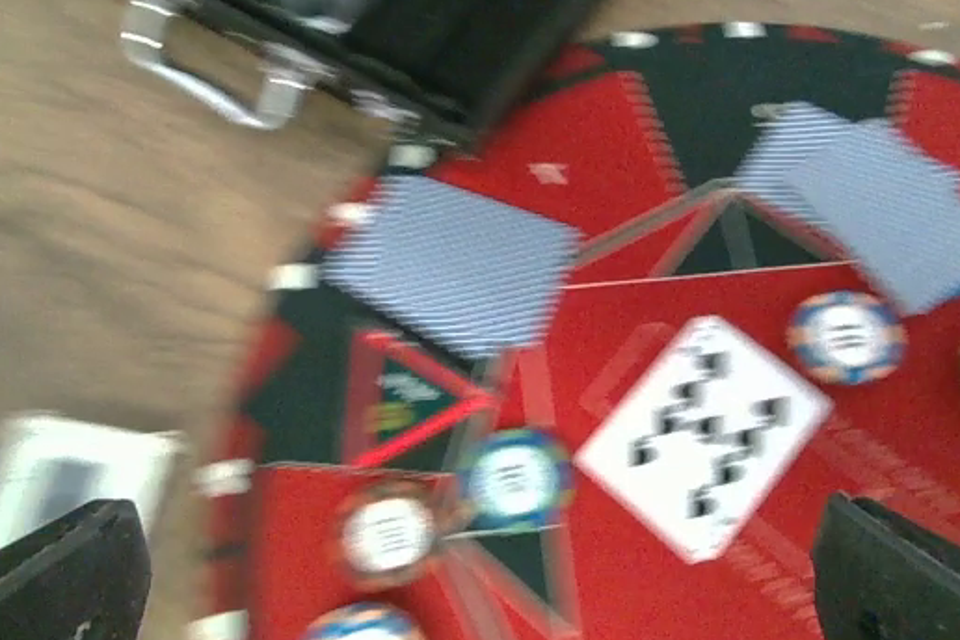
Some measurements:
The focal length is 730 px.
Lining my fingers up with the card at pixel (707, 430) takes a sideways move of 96 millimetres right.
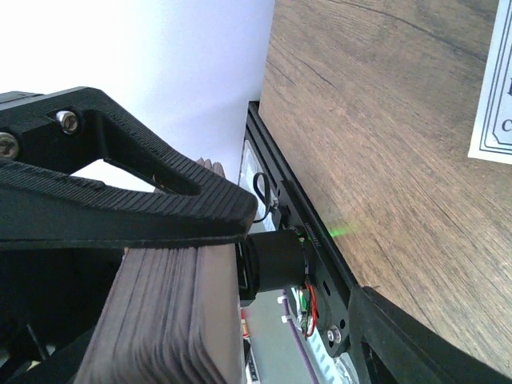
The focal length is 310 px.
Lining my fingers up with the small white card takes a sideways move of 97 millimetres right.
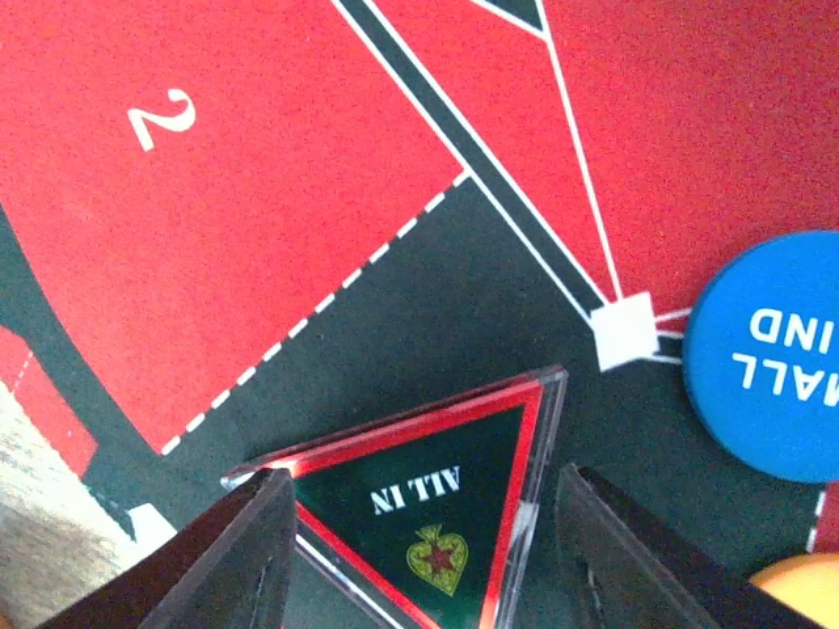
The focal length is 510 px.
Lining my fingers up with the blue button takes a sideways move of 65 millimetres right.
